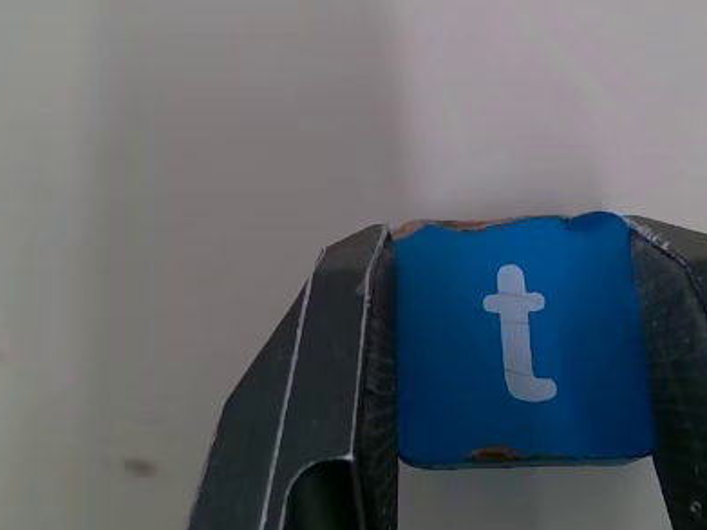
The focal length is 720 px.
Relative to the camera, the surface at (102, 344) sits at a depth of 10.9 cm.
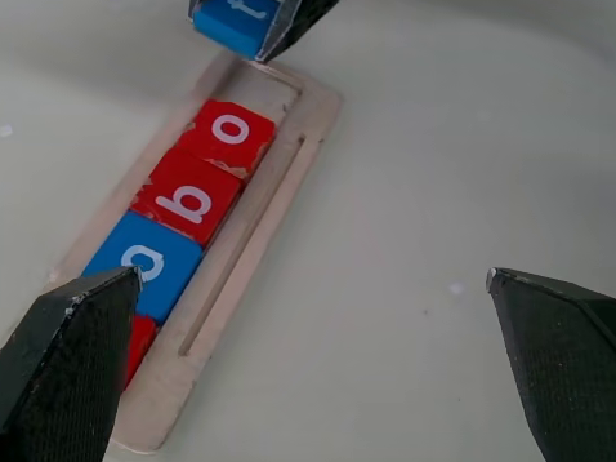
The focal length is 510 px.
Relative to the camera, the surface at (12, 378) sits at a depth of 5.8 cm.
